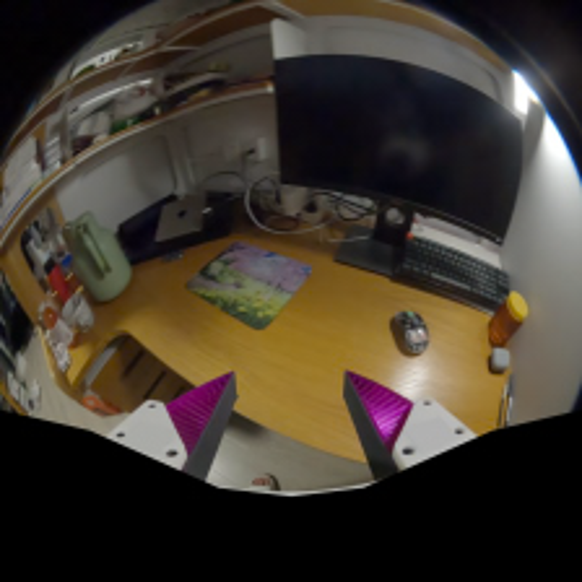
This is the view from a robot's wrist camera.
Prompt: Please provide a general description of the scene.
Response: The photo shows an indoor workspace seen through a wide-angle lens, with two magenta-and-grey gripper fingers in the foreground. A large switched-off monitor, a keyboard, a mouse, a colourful mat and several containers are arranged on the work surface. Cluttered shelves run along the wall to the left, and loose cables lie at the back.

Prompt: What's the camera depth reading for the black keyboard seen at [450, 268]?
Response: 45.9 cm

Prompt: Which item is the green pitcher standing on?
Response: The desk

Prompt: What's the distance to the small dark grey computer mouse seen at [411, 331] from the camera position?
Response: 39.0 cm

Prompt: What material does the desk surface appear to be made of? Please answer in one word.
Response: Wood

